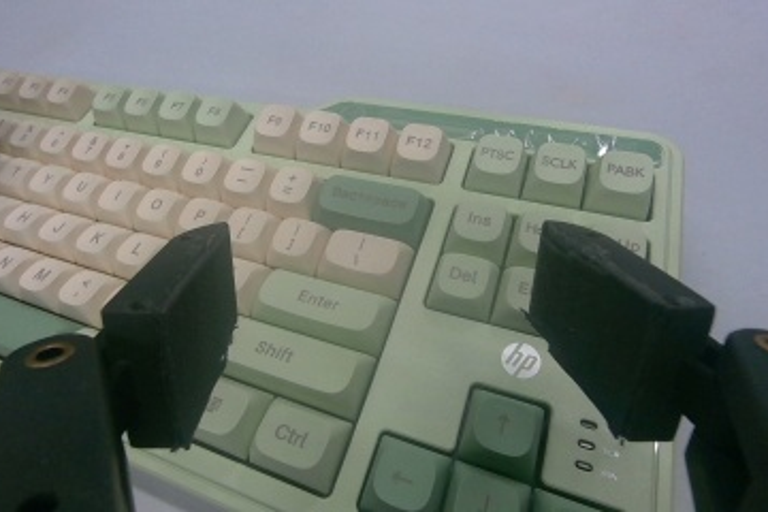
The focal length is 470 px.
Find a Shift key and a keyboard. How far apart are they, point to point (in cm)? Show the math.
Shift key: pixel (318, 374), depth: about 12.3 cm
Keyboard: pixel (397, 402), depth: about 12.2 cm
Difference across the image: about 2.2 cm
Depth difference = 12.3 - 12.2 = 0.1 cm
Straight-line distance = sqrt(difference across the image^2 + depth difference^2) = sqrt(2.2^2 + 0.1^2) = 2.2 cm
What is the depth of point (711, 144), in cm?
19.4
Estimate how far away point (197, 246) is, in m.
0.086
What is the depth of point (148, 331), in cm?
6.7
